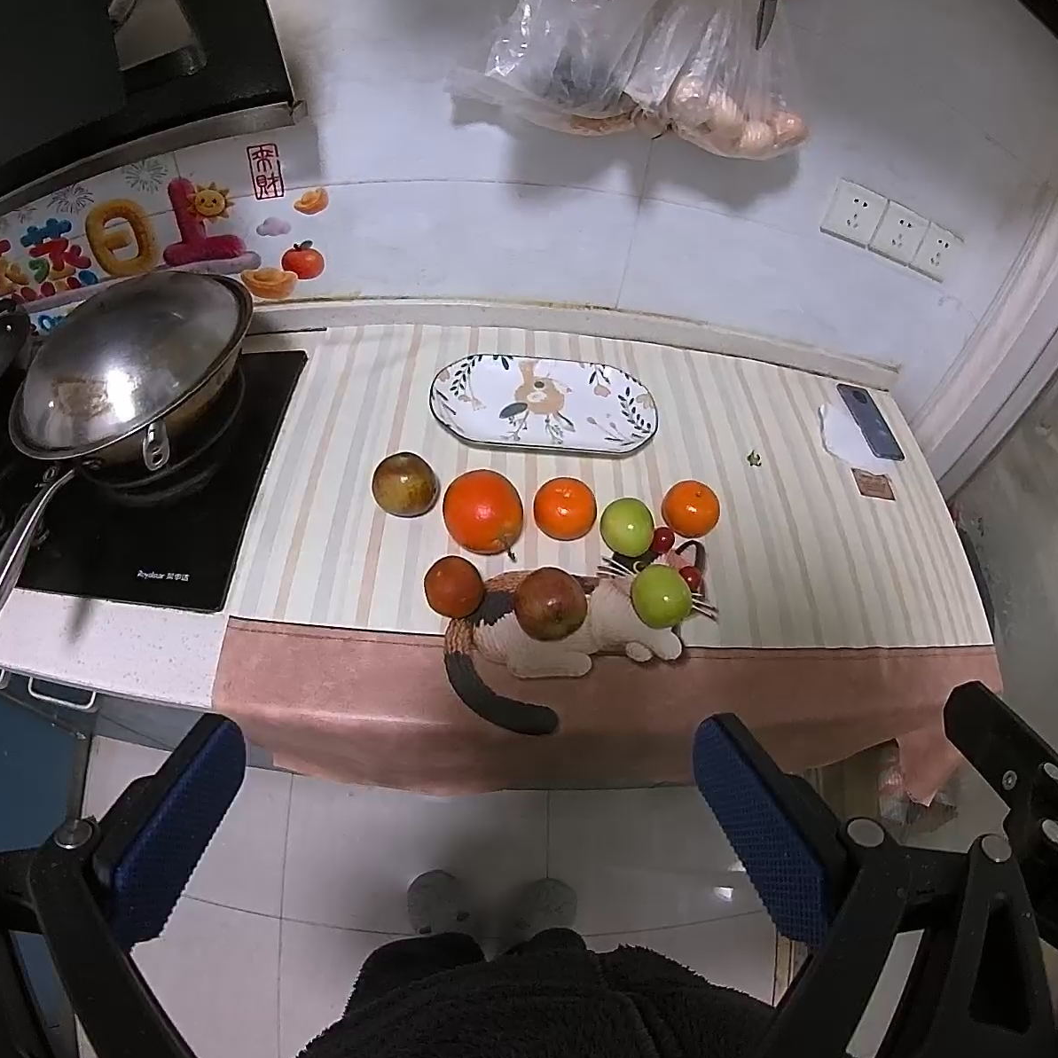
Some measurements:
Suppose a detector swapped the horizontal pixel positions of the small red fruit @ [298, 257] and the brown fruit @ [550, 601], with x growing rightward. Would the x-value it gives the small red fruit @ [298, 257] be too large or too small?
Too large.

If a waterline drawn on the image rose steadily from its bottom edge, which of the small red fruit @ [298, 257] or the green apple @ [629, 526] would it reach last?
The small red fruit.

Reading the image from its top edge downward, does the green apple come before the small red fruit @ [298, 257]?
No.

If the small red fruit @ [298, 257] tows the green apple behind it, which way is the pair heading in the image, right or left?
Left.

